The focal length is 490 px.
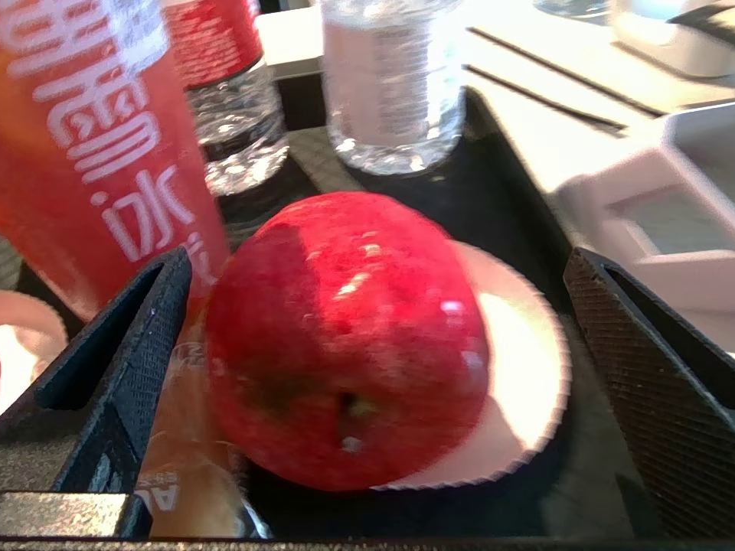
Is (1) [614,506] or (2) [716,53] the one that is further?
(2) [716,53]

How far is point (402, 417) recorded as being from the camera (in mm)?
113

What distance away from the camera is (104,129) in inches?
4.77

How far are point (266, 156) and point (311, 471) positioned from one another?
0.180m

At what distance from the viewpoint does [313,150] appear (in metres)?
0.291

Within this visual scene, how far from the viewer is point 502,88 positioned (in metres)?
0.333

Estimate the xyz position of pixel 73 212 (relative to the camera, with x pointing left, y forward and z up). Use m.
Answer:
(0.078, 0.131, 0.017)

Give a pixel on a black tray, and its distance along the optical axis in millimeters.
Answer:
(499, 184), 256 millimeters

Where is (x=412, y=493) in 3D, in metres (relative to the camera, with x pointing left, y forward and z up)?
(-0.013, 0.149, -0.063)

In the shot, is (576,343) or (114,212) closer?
(114,212)

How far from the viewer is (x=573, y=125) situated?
29.8 centimetres

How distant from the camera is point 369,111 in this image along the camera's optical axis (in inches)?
9.38

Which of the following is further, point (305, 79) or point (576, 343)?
point (305, 79)

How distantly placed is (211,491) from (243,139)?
0.172 metres

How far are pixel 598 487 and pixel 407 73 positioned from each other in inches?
6.84

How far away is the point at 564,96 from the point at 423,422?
0.894ft

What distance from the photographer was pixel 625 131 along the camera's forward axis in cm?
28.9

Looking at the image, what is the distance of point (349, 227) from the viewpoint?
12.2cm

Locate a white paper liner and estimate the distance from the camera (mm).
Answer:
(523, 368), 166 mm
